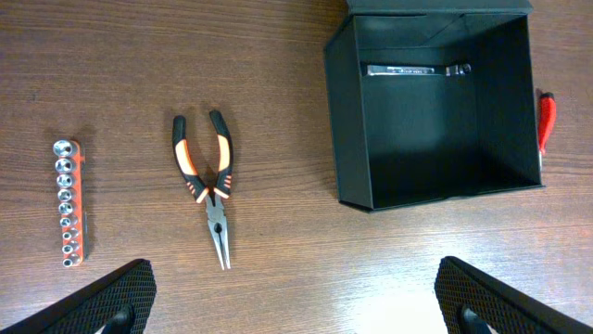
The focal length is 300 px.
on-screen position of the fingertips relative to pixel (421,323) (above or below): Above.
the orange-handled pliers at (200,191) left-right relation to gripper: Left.
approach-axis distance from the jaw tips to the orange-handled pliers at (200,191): 19 centimetres.
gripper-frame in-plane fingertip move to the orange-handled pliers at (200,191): 10 centimetres to the left, then 8 centimetres down.
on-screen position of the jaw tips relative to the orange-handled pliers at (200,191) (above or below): Below.
